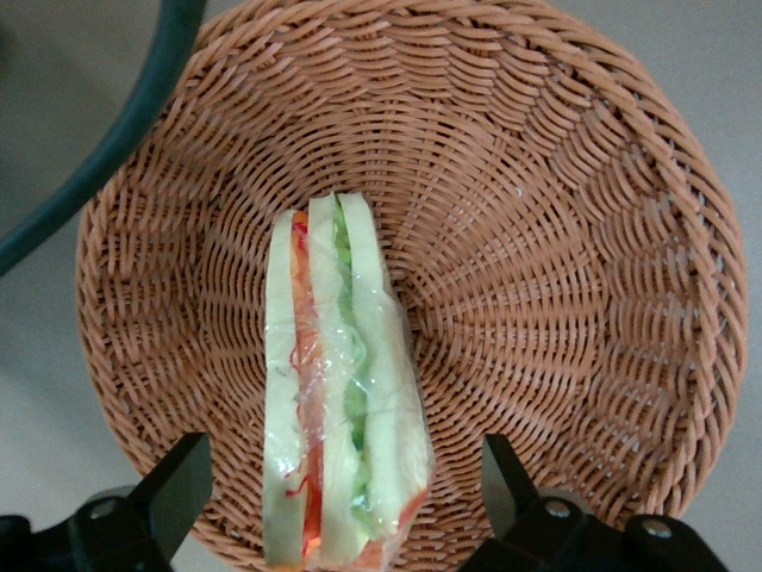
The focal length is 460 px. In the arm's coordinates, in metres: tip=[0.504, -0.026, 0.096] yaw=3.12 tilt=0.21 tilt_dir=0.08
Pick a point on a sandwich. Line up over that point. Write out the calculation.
Sandwich: at (339, 404)
Going straight down, the gripper lands at: (349, 440)
Error right in the picture: about -0.001 m
Error up in the picture: about 0.016 m
Picture right, in the arm's axes = (cos(yaw), sin(yaw)) = (cos(3.12), sin(3.12)) = (-1.000, 0.022)
Picture up, in the arm's axes = (-sin(yaw), cos(yaw)) = (-0.022, -1.000)
Move = error right * picture right + error up * picture up = -0.001 * (-1.000, 0.022) + 0.016 * (-0.022, -1.000) = (0.001, -0.016) m
New position = tip + move = (0.504, -0.026) + (0.001, -0.016) = (0.505, -0.042) m
Distance to move = sqrt(0.001^2 + (-0.016)^2) = 0.016 m
Lined up before moving (within 0.02 m)? 0.016 < 0.02, so yes
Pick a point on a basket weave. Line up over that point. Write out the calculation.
Basket weave: at (560, 262)
Going straight down, the gripper lands at: (349, 440)
Error right in the picture: about 0.080 m
Error up in the picture: about 0.055 m
Picture right, in the arm's axes = (cos(yaw), sin(yaw)) = (cos(3.12), sin(3.12)) = (-1.000, 0.022)
Picture up, in the arm's axes = (-sin(yaw), cos(yaw)) = (-0.022, -1.000)
Move = error right * picture right + error up * picture up = 0.080 * (-1.000, 0.022) + 0.055 * (-0.022, -1.000) = (-0.081, -0.053) m
New position = tip + move = (0.504, -0.026) + (-0.081, -0.053) = (0.423, -0.079) m
Distance to move = sqrt((-0.081)^2 + (-0.053)^2) = 0.097 m
Lined up before moving (within 0.02 m)? 0.097 >= 0.02, so no
